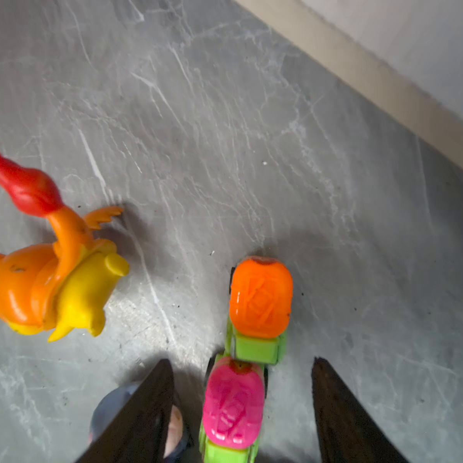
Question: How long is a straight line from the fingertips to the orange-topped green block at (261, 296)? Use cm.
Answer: 2.7

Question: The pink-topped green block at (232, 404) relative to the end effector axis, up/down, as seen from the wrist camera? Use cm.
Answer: down by 2.2

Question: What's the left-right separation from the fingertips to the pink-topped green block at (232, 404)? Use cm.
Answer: left by 0.3

